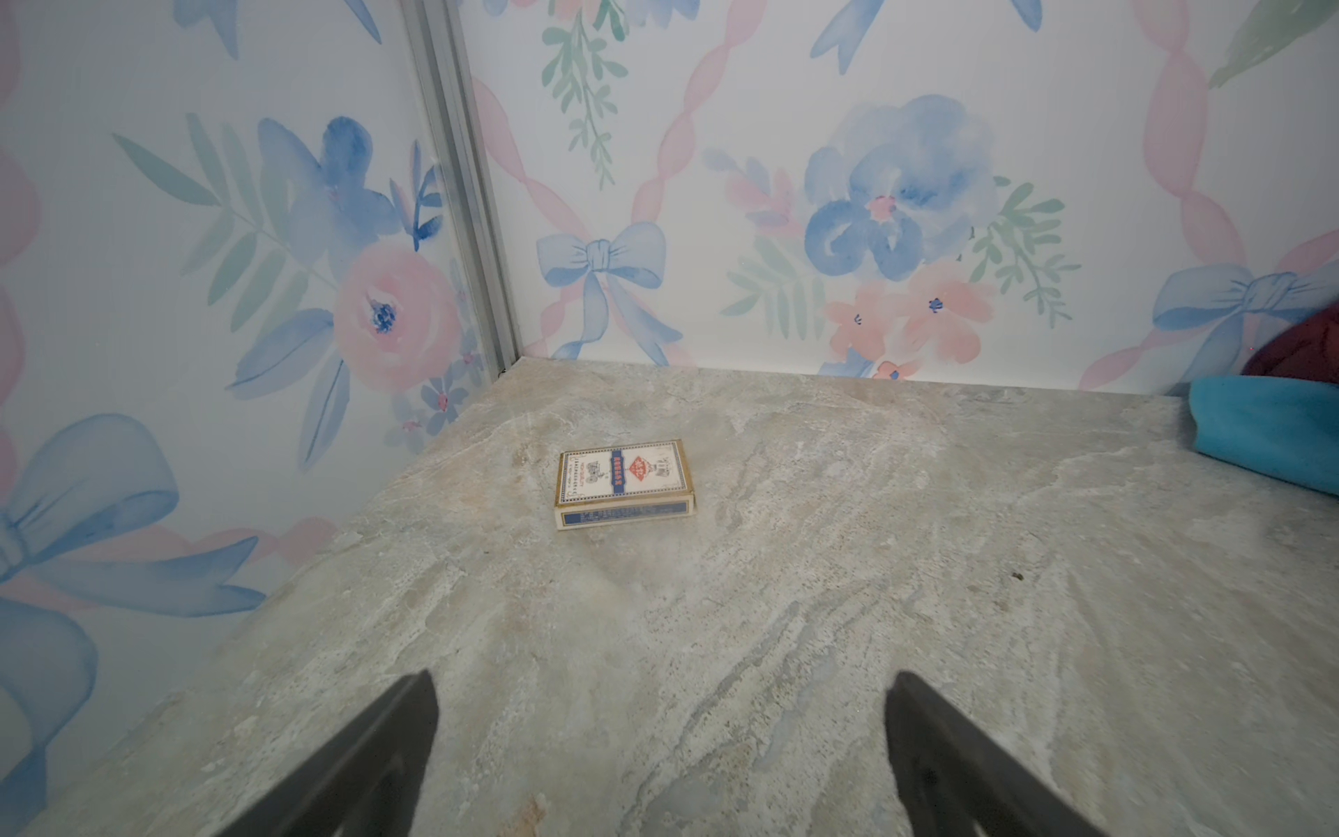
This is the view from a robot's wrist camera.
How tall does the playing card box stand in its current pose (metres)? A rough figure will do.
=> 0.02 meters
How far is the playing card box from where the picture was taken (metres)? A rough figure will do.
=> 0.31 meters
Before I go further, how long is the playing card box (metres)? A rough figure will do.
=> 0.09 meters
